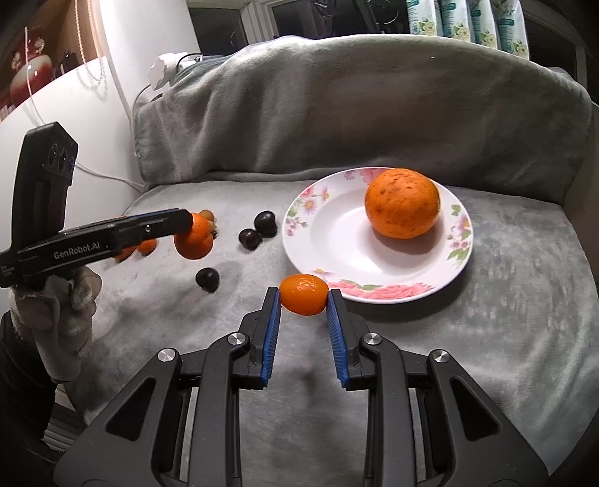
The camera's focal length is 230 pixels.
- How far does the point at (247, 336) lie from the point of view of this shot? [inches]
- Close to 3.1 inches.
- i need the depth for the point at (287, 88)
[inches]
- 9.7 inches or so.
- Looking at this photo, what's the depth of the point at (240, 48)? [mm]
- Approximately 744 millimetres.
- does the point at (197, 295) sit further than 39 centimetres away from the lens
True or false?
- False.
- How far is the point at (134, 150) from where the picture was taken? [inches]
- Roughly 16.6 inches from the viewpoint.
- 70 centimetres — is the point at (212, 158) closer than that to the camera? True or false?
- True.
